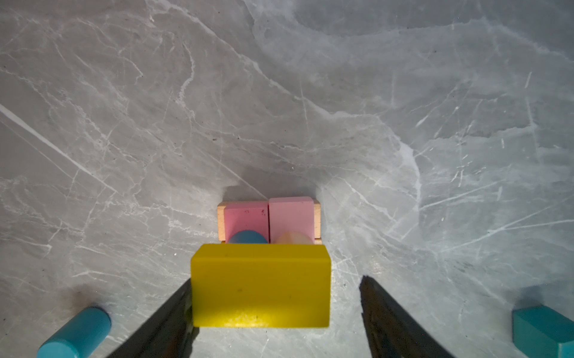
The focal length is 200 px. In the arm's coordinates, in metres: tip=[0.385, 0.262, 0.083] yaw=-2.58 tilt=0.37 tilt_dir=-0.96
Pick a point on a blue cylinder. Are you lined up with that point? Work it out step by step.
Blue cylinder: pixel (248, 236)
Going straight down, the gripper lands at: (278, 288)
Error right in the picture ≈ -0.019 m
Error up in the picture ≈ 0.012 m
Picture right, in the arm's axes = (cos(yaw), sin(yaw)) = (cos(-2.58), sin(-2.58)) = (-0.846, -0.533)
Picture up, in the arm's axes = (-sin(yaw), cos(yaw)) = (0.533, -0.846)
Move = error right · picture right + error up · picture up = -0.019 · (-0.846, -0.533) + 0.012 · (0.533, -0.846) = (0.022, 0.000) m
Target = tip + move = (0.385, 0.262) + (0.022, 0.000) = (0.407, 0.262) m
Length of the move = √(0.022² + 0.000²) = 0.022 m
Lined up (within 0.02 m)? 0.022 ≥ 0.02, so no
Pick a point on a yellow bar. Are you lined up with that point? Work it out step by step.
Yellow bar: pixel (262, 285)
Going straight down, the gripper lands at: (278, 288)
Error right in the picture ≈ -0.007 m
Error up in the picture ≈ 0.008 m
Picture right, in the arm's axes = (cos(yaw), sin(yaw)) = (cos(-2.58), sin(-2.58)) = (-0.846, -0.533)
Picture up, in the arm's axes = (-sin(yaw), cos(yaw)) = (0.533, -0.846)
Move = error right · picture right + error up · picture up = -0.007 · (-0.846, -0.533) + 0.008 · (0.533, -0.846) = (0.010, -0.003) m
Target = tip + move = (0.385, 0.262) + (0.010, -0.003) = (0.395, 0.259) m
Length of the move = √(0.010² + (-0.003)²) = 0.010 m
Lined up (within 0.02 m)? 0.010 < 0.02, so yes
